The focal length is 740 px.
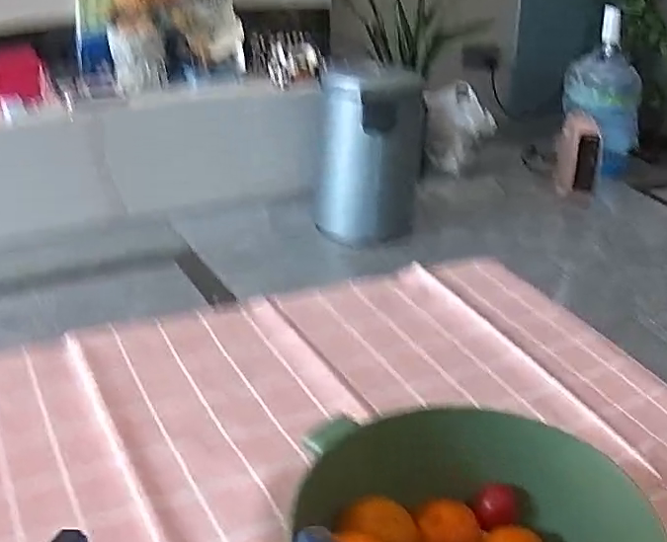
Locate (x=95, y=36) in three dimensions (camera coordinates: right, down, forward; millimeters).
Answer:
(-592, -629, 1779)

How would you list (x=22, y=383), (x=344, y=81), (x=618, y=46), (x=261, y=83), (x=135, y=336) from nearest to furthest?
1. (x=22, y=383)
2. (x=135, y=336)
3. (x=344, y=81)
4. (x=261, y=83)
5. (x=618, y=46)

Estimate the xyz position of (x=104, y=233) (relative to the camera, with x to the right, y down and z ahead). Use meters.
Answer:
(-0.553, -0.098, 1.729)

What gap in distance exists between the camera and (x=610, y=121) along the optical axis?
7.647ft

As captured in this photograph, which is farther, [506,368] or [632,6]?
[632,6]

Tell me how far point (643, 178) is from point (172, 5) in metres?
1.724

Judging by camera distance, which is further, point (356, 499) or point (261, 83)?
point (261, 83)

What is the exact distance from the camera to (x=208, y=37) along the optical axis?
1.875 m

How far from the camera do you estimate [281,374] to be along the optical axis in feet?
1.865

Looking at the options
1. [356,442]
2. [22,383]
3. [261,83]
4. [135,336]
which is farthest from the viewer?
[261,83]

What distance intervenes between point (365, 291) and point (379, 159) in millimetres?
1025

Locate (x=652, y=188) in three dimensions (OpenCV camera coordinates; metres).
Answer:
(1.134, -0.316, 2.416)

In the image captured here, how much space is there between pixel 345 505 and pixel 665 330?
137.7 cm

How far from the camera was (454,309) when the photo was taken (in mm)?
679

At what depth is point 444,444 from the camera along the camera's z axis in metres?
0.415

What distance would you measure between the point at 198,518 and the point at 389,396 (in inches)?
7.43

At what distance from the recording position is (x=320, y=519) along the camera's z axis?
0.362 metres

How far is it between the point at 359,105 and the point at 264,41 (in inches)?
20.52

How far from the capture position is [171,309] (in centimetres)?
143.9

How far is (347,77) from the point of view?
163.8 cm

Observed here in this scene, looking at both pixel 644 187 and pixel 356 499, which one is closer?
pixel 356 499

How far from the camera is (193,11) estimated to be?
1.848 meters

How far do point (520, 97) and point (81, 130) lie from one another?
1.635 meters
